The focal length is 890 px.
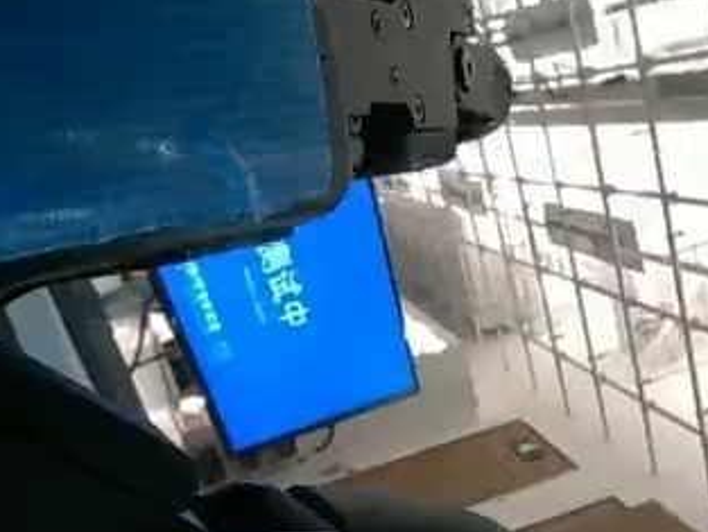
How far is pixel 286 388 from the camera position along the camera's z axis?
4.844 ft

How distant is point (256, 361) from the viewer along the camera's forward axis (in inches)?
56.64

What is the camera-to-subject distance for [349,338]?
4.865 ft

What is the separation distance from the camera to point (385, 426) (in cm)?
535.1

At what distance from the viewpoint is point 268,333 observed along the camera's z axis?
4.686 feet

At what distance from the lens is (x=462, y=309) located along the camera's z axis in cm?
586.4
